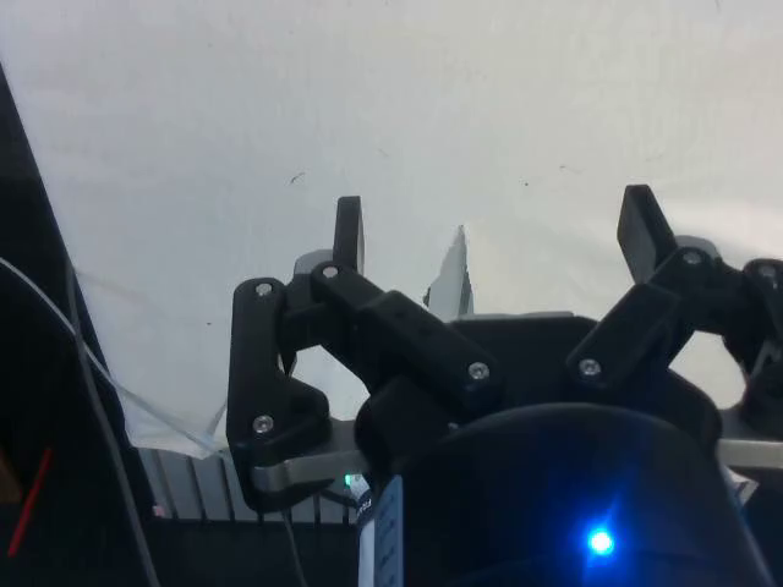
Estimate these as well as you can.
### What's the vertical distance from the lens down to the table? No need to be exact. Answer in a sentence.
The camera is 532 mm above the table.

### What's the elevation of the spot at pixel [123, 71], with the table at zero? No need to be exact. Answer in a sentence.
Measured up from the table, the spot at pixel [123, 71] is at 0 mm.

